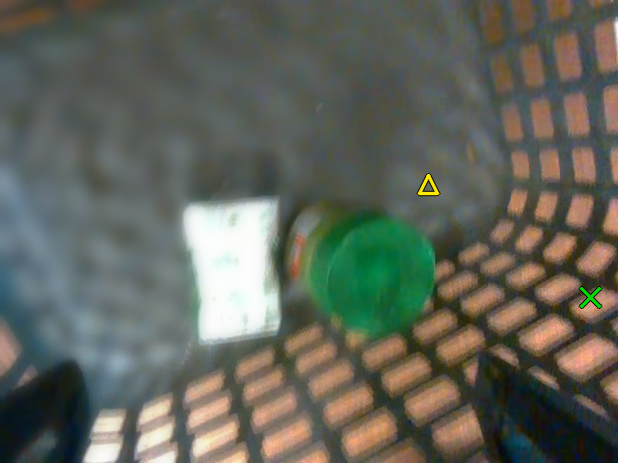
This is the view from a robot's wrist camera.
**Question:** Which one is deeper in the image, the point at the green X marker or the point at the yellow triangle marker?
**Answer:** The point at the yellow triangle marker.

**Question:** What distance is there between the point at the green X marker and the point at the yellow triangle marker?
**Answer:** 12.8 centimetres.

